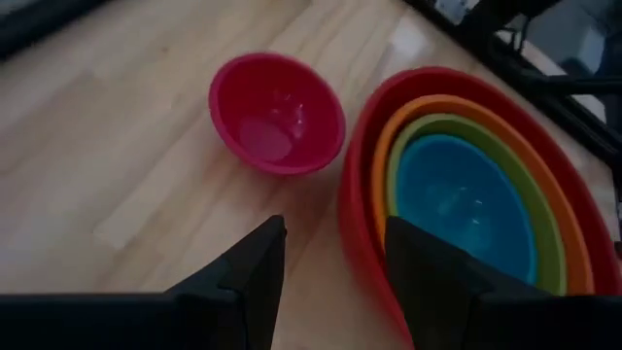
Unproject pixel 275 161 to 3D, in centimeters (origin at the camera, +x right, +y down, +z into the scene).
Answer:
(-3.5, -1.5, 29.4)

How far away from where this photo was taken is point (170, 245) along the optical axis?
23.6cm

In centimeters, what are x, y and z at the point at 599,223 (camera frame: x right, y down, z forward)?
(24.9, 3.9, 27.2)

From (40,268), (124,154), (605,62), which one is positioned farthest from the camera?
(605,62)

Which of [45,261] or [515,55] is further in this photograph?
[515,55]

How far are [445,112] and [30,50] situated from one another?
35.3 centimetres

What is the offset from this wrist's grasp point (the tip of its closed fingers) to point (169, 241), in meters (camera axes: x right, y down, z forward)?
(-0.119, 0.029, 0.127)

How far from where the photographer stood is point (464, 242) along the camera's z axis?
29.5cm

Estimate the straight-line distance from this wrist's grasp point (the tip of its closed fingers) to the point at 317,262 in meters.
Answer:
0.18

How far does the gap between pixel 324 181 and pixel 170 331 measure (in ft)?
0.92

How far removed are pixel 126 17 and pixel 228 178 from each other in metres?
0.19

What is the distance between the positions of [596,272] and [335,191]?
23.4 cm

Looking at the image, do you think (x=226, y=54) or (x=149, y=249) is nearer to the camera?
(x=149, y=249)

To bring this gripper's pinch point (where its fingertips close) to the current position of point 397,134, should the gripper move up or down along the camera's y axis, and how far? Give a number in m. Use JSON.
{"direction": "up", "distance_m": 0.055}

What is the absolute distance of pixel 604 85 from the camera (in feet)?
1.62

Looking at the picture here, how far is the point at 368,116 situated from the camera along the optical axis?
223mm

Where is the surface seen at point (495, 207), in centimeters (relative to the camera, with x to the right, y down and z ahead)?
(17.4, 2.8, 30.0)

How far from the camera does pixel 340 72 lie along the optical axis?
0.39 meters

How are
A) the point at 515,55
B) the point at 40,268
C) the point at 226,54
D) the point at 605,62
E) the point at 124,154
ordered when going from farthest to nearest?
1. the point at 605,62
2. the point at 515,55
3. the point at 226,54
4. the point at 124,154
5. the point at 40,268

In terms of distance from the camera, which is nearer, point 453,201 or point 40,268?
point 40,268

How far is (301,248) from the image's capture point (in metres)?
0.28

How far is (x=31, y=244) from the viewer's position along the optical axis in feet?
0.67

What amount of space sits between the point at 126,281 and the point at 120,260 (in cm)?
1.6

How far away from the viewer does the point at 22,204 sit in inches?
8.26

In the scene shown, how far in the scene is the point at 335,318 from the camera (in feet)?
0.87

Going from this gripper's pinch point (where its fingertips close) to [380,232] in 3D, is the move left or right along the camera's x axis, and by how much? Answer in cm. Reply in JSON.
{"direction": "right", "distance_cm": 3.2}

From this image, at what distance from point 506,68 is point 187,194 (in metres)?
0.55
